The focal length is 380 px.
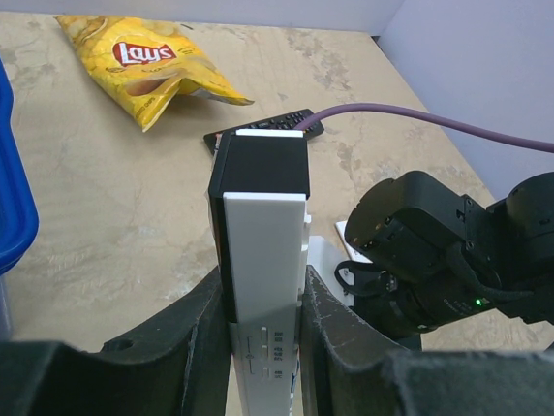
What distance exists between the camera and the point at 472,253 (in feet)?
0.754

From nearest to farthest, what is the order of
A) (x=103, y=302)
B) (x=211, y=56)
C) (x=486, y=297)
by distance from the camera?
1. (x=486, y=297)
2. (x=103, y=302)
3. (x=211, y=56)

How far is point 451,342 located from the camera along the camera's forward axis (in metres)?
0.483

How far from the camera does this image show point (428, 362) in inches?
1.27

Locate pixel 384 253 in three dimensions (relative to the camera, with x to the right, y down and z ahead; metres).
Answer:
(0.071, 0.030, 0.249)

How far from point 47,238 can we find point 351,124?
0.480m

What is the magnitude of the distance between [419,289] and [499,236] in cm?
6.7

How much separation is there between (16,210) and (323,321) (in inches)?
6.09

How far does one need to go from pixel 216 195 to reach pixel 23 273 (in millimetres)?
346

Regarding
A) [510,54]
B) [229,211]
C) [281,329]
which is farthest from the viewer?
[510,54]

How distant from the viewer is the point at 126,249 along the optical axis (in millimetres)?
391

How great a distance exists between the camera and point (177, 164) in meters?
0.471

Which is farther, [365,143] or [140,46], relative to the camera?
[365,143]

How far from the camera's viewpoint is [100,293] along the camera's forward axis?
360mm

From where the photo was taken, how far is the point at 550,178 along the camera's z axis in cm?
23.0

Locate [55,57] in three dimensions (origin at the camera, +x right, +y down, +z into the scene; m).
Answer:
(-0.283, -0.192, 0.487)

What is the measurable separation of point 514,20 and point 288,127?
470 mm

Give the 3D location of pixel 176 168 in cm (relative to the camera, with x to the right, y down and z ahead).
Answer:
(-12.3, -4.9, 46.7)

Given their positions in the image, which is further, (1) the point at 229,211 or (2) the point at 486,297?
(2) the point at 486,297

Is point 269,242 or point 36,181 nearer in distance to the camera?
point 269,242

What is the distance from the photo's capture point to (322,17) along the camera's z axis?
763mm

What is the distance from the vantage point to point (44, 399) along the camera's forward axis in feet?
0.113

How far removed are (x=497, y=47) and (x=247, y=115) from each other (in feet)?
1.626
